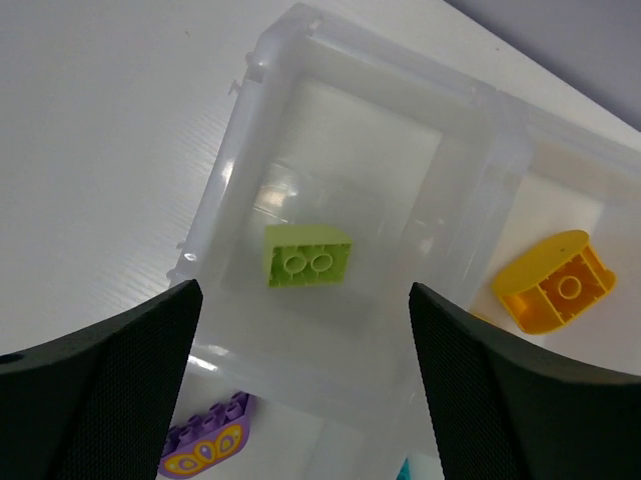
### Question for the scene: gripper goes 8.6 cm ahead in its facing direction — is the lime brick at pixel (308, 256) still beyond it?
No.

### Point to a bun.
I don't see any bun in this image.

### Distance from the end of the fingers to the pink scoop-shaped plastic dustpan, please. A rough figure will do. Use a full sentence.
The camera can't see the pink scoop-shaped plastic dustpan from here.

